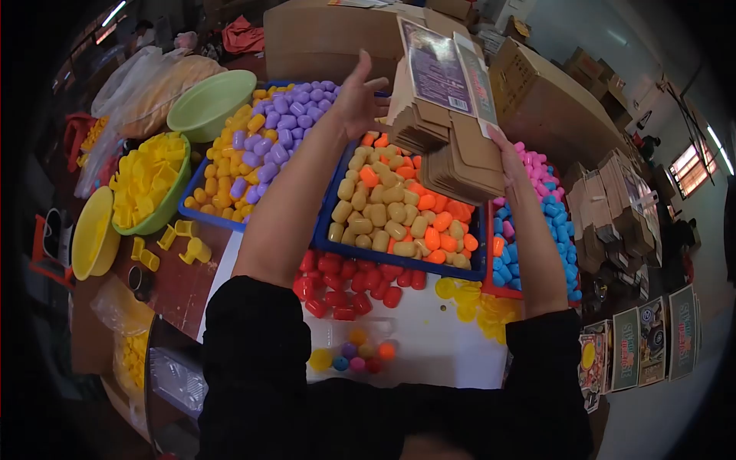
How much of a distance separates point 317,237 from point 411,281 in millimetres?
223

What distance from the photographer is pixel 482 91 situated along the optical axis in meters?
0.344

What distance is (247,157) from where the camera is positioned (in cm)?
45.8

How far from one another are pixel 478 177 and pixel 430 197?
206 mm

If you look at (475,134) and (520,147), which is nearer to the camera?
(475,134)

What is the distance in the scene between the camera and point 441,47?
0.304m

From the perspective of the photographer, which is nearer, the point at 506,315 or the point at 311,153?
the point at 311,153

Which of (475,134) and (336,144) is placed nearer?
(336,144)

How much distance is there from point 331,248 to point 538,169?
0.685m

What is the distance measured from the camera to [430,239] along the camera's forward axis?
0.481 m

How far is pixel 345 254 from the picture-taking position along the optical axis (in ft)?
1.542

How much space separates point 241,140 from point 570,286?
914 mm

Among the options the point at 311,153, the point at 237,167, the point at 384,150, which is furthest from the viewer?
the point at 384,150

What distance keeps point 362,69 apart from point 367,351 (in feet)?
1.515

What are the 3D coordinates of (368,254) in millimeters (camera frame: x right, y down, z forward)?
(-31, 52, 474)

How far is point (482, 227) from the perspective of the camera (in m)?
0.524

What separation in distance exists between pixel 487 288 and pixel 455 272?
0.324 ft

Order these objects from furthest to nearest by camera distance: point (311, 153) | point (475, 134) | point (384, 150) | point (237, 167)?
point (384, 150), point (237, 167), point (475, 134), point (311, 153)

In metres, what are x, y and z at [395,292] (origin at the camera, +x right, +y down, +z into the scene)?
(0.024, 0.133, 0.485)

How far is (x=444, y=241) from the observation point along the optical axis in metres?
0.485

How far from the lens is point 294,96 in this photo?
1.680 feet

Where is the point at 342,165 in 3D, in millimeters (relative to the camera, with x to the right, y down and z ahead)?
(-96, -148, 535)

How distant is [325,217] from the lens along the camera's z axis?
18.42 inches
